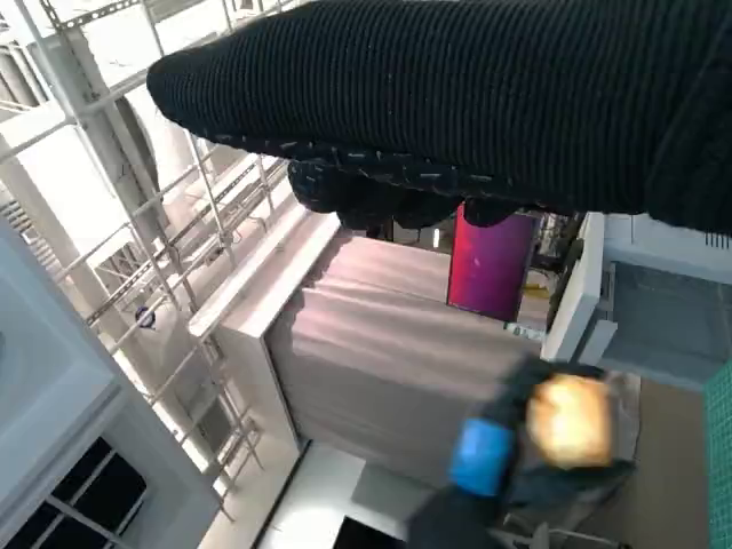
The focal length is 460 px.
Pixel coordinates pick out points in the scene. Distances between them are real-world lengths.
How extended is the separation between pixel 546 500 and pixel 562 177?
253 millimetres

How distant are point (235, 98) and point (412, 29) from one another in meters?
0.03

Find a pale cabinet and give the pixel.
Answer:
(86, 395)

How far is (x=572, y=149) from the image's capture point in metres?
0.06

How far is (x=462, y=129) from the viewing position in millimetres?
65

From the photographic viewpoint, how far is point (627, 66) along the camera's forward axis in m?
0.06

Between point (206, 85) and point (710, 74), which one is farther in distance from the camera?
point (206, 85)

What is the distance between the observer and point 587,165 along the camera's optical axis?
2.40 inches

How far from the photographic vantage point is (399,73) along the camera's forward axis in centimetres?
6.4

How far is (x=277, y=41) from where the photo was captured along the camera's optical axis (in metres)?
0.07

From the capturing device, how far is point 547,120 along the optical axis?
6.1cm

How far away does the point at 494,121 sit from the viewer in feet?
0.21

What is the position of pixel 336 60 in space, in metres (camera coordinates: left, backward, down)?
(0.004, -0.067, -0.031)

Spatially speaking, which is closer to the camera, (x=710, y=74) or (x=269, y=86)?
(x=710, y=74)

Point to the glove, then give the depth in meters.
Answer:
(456, 103), 0.064 meters

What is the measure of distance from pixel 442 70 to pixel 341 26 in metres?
0.02

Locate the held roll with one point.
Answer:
(569,419)

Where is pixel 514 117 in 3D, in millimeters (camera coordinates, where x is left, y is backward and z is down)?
(-20, -62, -21)

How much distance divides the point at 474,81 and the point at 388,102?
0.040 ft

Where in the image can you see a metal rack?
[136, 230]
